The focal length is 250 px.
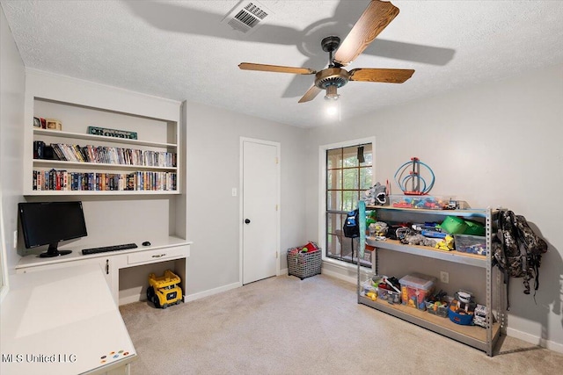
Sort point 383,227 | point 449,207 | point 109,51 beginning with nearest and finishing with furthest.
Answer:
1. point 109,51
2. point 449,207
3. point 383,227

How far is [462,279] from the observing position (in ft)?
8.71

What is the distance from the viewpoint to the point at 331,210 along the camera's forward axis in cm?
417

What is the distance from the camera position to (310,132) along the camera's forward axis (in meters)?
4.37

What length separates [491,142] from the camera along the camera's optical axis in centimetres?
251

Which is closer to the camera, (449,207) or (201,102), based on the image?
(449,207)

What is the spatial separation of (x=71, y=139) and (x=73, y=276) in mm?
1570

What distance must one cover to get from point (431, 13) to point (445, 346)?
2.59 metres

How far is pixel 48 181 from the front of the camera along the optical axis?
2.42 meters

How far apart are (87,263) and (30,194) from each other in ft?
2.67

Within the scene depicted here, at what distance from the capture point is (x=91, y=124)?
2771mm

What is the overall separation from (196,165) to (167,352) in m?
1.98

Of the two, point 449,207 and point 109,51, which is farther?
point 449,207

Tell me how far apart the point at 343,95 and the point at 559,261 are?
8.10 feet

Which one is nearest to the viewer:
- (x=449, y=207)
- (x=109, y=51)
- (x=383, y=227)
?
(x=109, y=51)

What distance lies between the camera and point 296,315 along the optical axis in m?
2.75

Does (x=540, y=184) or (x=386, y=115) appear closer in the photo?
(x=540, y=184)

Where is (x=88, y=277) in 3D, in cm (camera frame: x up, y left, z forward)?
(-66, 140, 184)

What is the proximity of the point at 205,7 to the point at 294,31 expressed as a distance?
1.92ft

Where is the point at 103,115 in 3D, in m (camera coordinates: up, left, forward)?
(0.81, 1.99, 2.83)

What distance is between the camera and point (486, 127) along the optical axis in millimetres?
2543

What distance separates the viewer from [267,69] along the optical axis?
1.66 meters

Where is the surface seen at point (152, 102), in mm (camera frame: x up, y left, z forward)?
(1014, 1531, 3014)
